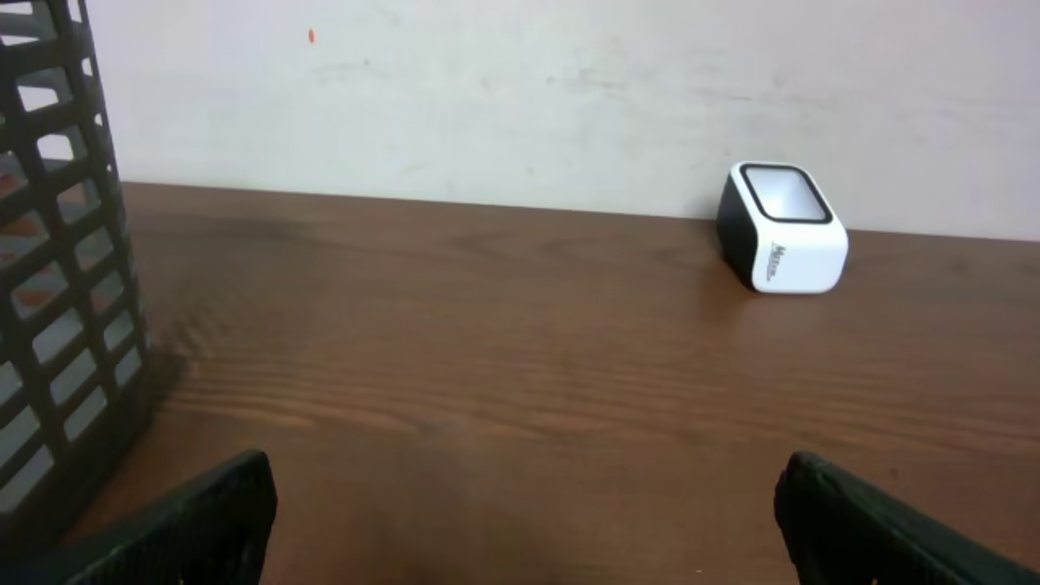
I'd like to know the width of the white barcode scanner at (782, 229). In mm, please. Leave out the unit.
113
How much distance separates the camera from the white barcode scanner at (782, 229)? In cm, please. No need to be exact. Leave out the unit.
46
